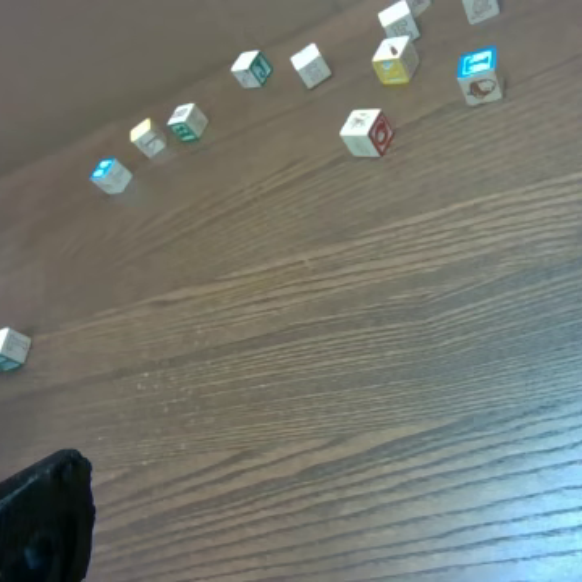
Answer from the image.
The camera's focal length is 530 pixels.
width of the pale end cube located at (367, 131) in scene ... 4.6 cm
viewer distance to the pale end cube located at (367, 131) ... 43.8 cm
